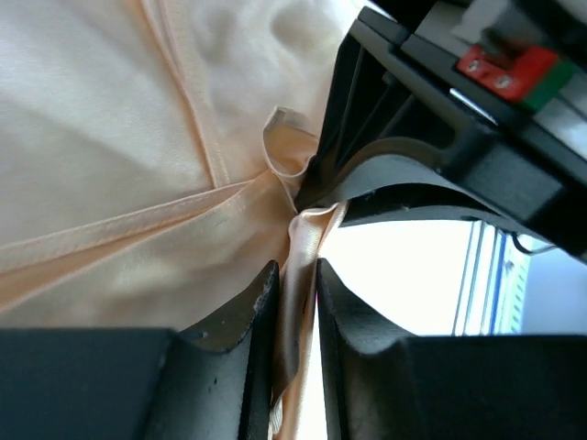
Compared with the spot at pixel (139,409), the spot at pixel (36,247) is farther from the lens by 76mm.
The camera's distance to the spot at pixel (462,313) is greater than its distance to the spot at pixel (282,419) by 142mm.
Seen from the camera, the napkin at (164,137) lies at a depth of 136mm.
The z-distance from the camera to the spot at pixel (234,103) is 157mm.
